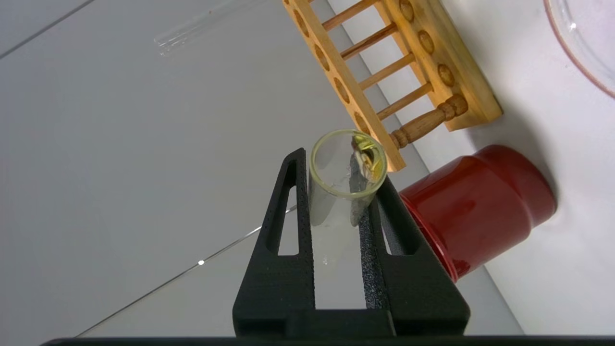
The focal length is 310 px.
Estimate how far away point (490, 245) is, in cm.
22.2
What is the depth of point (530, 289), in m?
0.35
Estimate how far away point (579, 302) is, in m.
0.27
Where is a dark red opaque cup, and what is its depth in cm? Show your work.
Pixel: (477, 204)
Edge pixels: (455, 159), (509, 248)
Apparent size = √((509 - 455)² + (248 - 159)²) = 104 px
True size ≈ 7.6 cm
Distance = focal length · true size / apparent size = 310 · 7.6 / 104 = 22.7 cm
